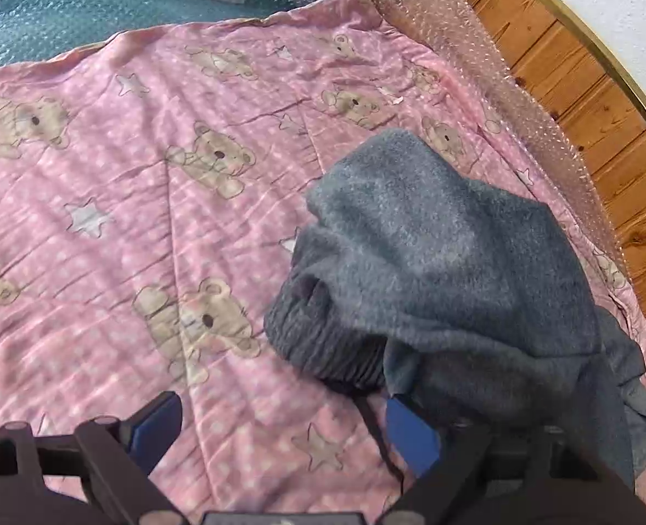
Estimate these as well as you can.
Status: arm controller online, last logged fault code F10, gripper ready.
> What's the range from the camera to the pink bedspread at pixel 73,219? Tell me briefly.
About 19.7 centimetres.
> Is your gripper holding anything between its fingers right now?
No, nothing between the fingers
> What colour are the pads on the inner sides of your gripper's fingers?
The pads on the gripper's fingers are blue.
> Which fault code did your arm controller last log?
F10
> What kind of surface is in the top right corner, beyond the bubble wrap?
Wooden planks
